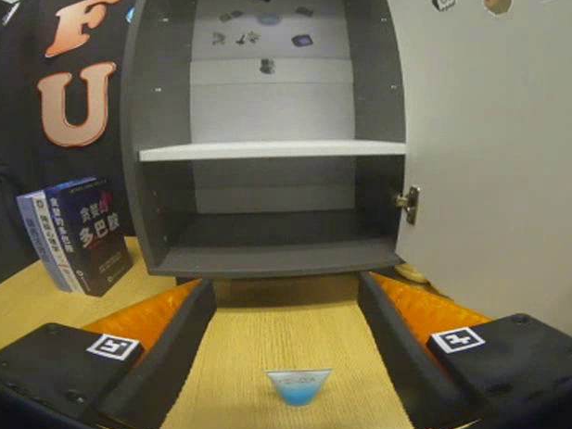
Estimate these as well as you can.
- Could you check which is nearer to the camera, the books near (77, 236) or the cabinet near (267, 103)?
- the books
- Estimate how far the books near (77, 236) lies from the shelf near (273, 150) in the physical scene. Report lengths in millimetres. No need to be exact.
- I'd say 221 mm.
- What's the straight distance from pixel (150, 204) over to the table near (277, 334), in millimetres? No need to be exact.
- About 174 mm.
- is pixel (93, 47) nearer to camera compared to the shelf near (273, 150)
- Nope
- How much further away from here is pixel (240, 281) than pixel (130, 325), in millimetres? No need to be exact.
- Just about 247 mm.
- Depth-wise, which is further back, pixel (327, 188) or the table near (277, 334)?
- The more distant is pixel (327, 188).
